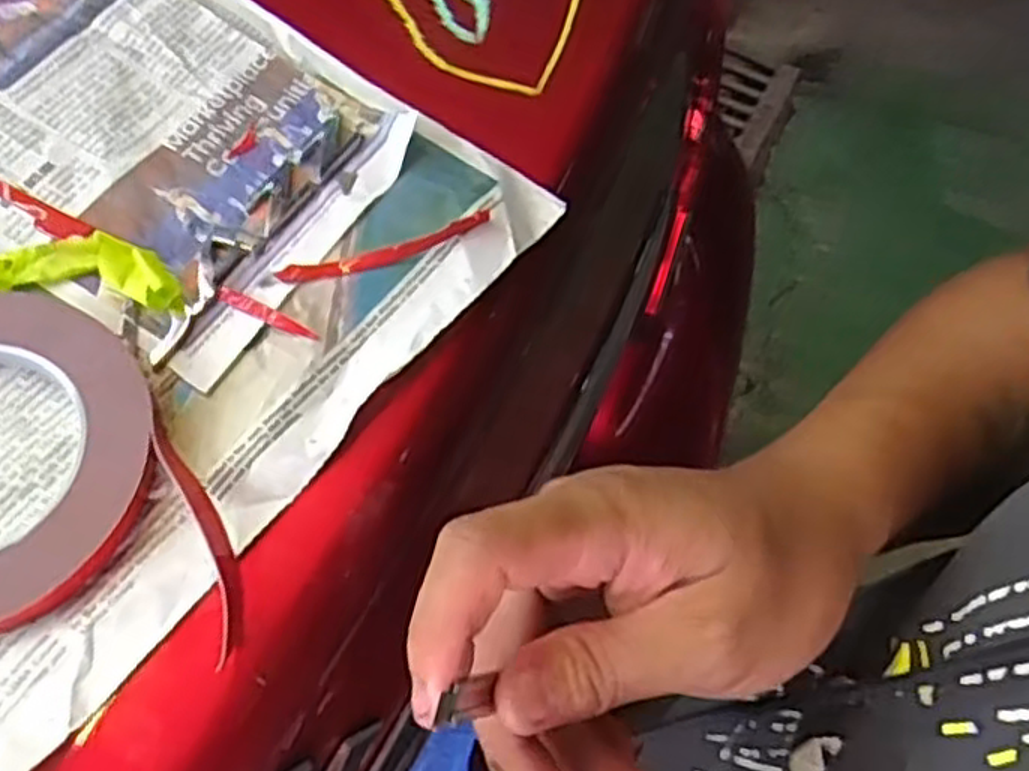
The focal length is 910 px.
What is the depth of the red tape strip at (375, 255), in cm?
36.3
